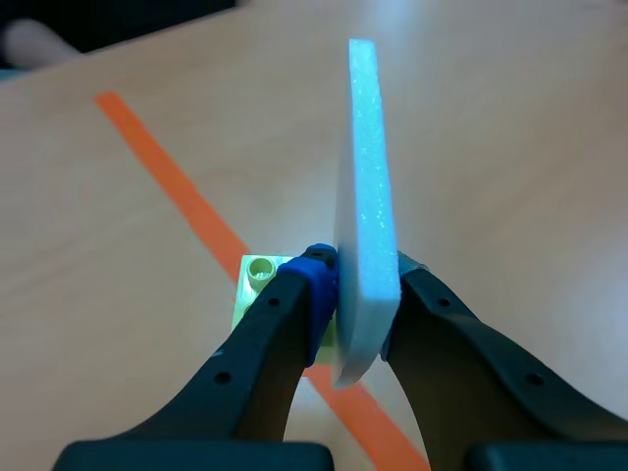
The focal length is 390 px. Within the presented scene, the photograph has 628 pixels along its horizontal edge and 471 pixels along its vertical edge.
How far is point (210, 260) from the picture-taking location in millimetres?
244

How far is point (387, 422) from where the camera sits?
0.603 feet

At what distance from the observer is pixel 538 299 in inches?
8.67

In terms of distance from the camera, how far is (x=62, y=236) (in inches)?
10.22

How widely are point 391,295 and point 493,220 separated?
213 millimetres

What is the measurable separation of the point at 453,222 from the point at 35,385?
26.0 cm

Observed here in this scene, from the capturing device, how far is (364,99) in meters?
0.09

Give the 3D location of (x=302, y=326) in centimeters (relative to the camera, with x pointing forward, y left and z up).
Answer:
(10.0, 0.4, -2.2)

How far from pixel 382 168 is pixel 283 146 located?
0.774 ft

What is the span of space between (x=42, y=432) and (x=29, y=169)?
21.2 cm

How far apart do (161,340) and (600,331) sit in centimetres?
24.0

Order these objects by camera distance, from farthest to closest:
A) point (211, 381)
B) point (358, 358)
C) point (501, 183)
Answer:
point (501, 183) > point (358, 358) > point (211, 381)

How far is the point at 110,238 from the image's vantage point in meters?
0.26

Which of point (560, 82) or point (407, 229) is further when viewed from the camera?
point (560, 82)

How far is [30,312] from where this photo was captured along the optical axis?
22.6 centimetres

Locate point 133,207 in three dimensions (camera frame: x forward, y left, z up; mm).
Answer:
(274, 131, 25)

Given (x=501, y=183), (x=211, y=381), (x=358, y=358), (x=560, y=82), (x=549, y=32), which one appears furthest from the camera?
(x=549, y=32)

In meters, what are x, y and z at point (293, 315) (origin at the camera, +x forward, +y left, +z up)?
(0.089, 0.005, -0.017)

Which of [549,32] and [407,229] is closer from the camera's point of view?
[407,229]

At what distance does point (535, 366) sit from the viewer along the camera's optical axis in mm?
67

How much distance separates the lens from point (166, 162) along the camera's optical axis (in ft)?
0.99

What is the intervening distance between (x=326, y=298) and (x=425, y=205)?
0.582 ft
